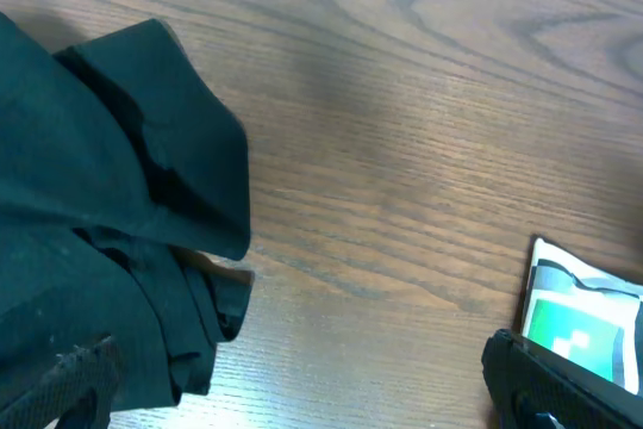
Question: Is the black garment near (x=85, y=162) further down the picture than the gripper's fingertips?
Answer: no

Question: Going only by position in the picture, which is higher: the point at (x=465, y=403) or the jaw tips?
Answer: the jaw tips

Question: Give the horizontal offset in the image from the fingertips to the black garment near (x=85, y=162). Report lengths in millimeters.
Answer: left: 128

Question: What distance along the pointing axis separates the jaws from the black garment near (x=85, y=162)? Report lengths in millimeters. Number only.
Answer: 145

